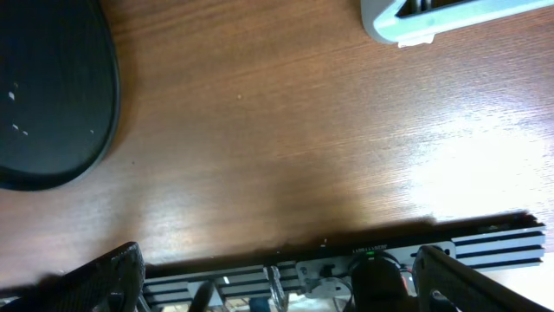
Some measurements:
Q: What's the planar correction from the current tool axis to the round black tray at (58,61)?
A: left: 26.9 centimetres, up: 3.4 centimetres
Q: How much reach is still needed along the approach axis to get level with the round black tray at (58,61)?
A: about 28.6 centimetres
